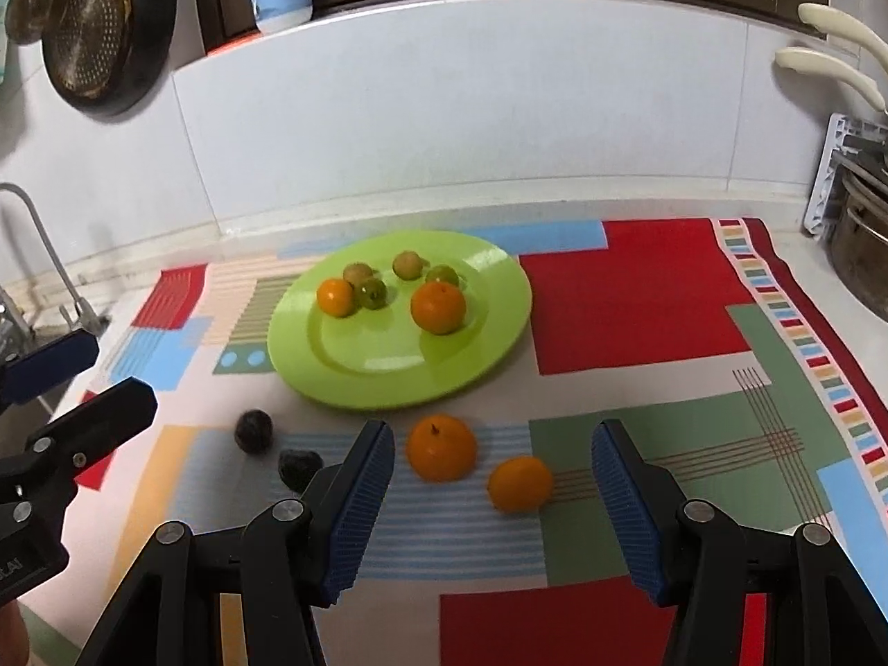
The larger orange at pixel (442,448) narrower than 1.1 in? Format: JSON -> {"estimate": false}
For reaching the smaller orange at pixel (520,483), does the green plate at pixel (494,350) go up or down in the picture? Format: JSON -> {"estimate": "down"}
